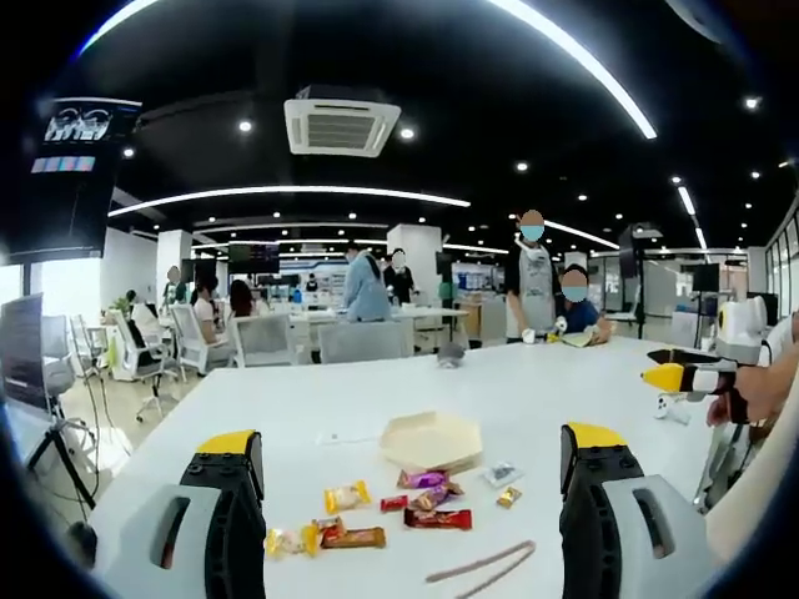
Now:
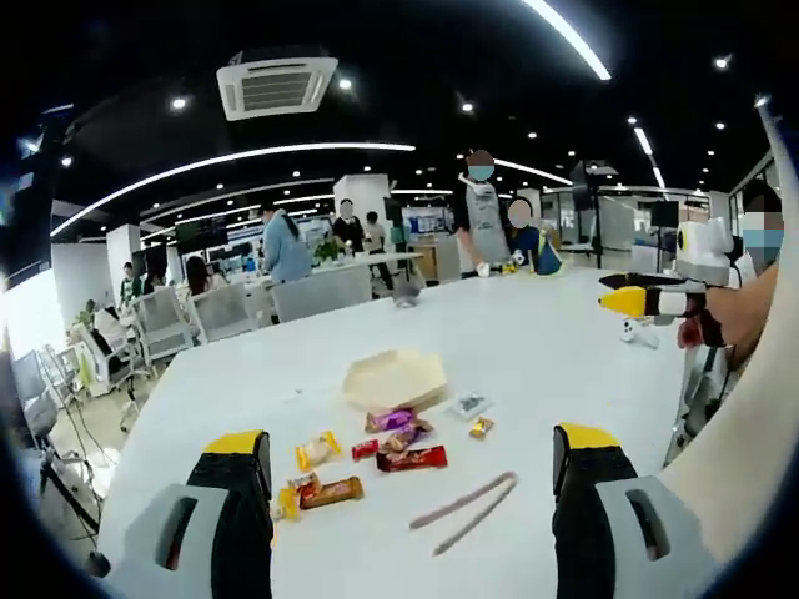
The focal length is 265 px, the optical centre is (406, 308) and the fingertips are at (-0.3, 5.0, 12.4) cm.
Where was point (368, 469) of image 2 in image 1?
[395, 522]
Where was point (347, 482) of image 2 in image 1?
[372, 531]
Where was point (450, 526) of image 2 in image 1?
[465, 583]
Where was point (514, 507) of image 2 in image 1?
[529, 572]
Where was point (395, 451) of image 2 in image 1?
[423, 509]
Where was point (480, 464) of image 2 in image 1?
[502, 531]
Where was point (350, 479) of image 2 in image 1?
[375, 529]
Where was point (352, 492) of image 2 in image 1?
[375, 541]
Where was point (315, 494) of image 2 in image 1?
[338, 537]
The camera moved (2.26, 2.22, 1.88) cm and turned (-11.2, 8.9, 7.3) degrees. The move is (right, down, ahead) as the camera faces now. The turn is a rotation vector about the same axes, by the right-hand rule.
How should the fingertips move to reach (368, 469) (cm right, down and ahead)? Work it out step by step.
In image 1: (395, 522)
Lens distortion: too large to triangulate
Depth ≈ 31.3 cm
Right of the camera ≈ -5.1 cm
Down from the camera ≈ 22.2 cm
Offset = (right, down, depth) - fingertips = (-5.1, 22.2, 31.3) - (-0.3, 5.0, 12.4) = (-4.8, 17.2, 18.9) cm
Between the fingers? no
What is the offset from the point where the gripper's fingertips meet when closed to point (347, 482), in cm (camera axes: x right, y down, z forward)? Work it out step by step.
In image 1: (372, 531)
Lens distortion: too large to triangulate
Depth ≈ 28.0 cm
Right of the camera ≈ -7.5 cm
Down from the camera ≈ 22.3 cm
Offset = (right, down, depth) - fingertips = (-7.5, 22.3, 28.0) - (-0.3, 5.0, 12.4) = (-7.2, 17.3, 15.6) cm
Between the fingers? no
